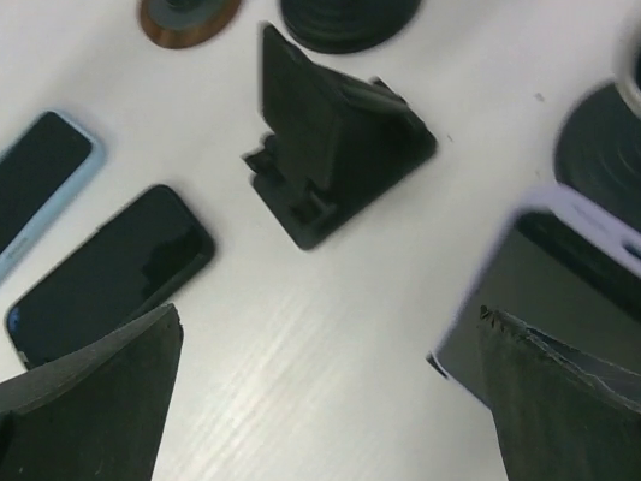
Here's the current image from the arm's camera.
In a left-to-right mirrored copy of this picture, which half holds the phone stand near [621, 162]: left or right?
(A) right
(B) left
(B) left
After a top-bottom mirror of this image, would the black phone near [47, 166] sit in the right or left half?
(A) left
(B) right
(A) left
Scanning the image from right to left, would you reach the black phone before or after the gripper?
(A) after
(B) before
(A) after
